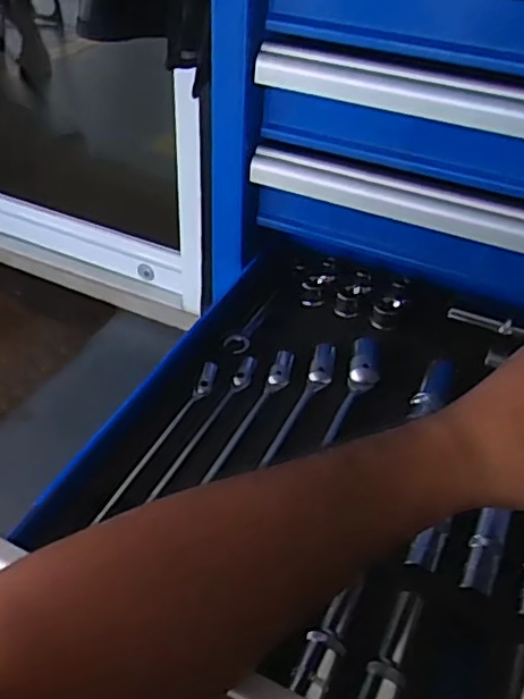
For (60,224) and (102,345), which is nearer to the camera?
(102,345)

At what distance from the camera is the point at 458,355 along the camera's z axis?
50.5 centimetres

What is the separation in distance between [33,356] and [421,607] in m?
1.098

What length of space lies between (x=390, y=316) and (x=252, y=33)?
0.762 ft

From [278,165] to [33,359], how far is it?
2.990ft

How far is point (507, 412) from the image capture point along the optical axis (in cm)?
30.1

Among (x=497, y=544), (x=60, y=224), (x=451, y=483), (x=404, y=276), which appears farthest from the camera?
(x=60, y=224)

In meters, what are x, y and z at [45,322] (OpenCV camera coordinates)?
(-0.455, -0.056, 1.387)

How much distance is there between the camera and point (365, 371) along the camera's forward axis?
0.482 metres

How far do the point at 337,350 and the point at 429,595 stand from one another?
196 mm

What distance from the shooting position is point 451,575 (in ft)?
1.226

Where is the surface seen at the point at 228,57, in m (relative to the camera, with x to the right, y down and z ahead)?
(-0.024, -0.209, 0.468)

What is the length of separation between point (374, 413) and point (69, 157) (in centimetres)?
174.4

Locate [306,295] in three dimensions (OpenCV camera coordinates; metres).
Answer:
(0.037, -0.045, 0.555)

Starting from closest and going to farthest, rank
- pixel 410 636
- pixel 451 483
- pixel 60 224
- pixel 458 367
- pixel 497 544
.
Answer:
pixel 451 483
pixel 410 636
pixel 497 544
pixel 458 367
pixel 60 224

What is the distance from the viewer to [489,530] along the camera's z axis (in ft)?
1.295

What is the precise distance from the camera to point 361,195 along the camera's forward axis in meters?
0.533

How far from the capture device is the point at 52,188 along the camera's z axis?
1.976 meters

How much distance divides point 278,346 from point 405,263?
0.134m

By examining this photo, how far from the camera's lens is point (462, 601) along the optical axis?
362mm

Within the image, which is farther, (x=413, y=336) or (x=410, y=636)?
(x=413, y=336)

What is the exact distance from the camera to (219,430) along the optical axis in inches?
17.57
